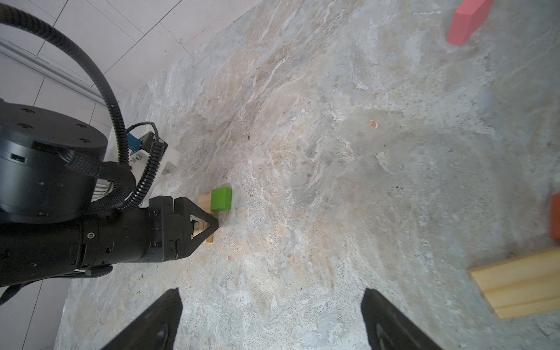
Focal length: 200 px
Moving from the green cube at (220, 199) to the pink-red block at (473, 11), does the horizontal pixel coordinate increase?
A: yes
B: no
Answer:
A
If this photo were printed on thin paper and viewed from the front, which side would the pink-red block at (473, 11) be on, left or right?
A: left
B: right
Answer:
B
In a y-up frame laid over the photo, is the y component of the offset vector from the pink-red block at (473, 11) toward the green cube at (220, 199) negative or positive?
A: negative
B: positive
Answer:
A
